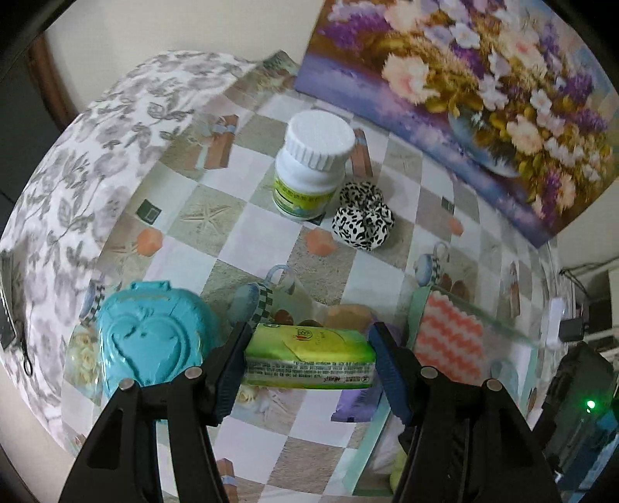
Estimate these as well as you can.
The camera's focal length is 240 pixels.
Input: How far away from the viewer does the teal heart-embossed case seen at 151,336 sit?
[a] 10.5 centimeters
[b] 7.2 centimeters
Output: [a]
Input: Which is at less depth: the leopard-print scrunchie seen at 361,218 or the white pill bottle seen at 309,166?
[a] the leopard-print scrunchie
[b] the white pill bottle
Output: [b]
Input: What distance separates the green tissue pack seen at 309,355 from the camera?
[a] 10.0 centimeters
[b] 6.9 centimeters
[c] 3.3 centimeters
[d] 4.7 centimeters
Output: [a]
